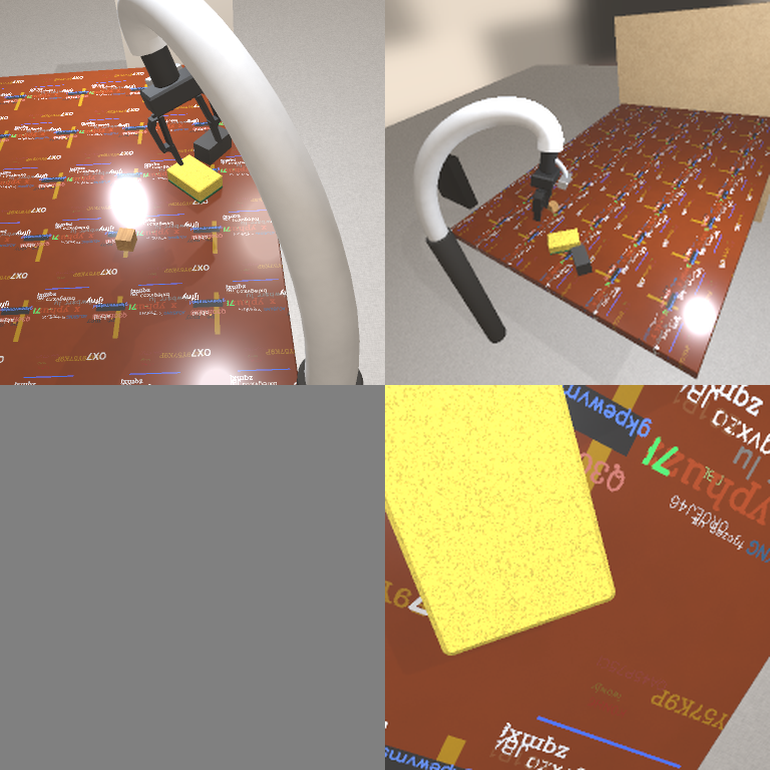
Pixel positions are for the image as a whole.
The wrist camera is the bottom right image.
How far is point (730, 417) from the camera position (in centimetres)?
23.6

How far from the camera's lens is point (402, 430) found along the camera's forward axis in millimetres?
179

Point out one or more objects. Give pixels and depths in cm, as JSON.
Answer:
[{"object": "sponge", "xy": [479, 472], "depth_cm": 18.8}]

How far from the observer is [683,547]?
248 millimetres

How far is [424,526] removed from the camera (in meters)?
0.19

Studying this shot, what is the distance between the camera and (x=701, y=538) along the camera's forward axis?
0.815 ft

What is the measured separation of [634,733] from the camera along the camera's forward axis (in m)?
0.27

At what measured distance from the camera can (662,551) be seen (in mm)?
246
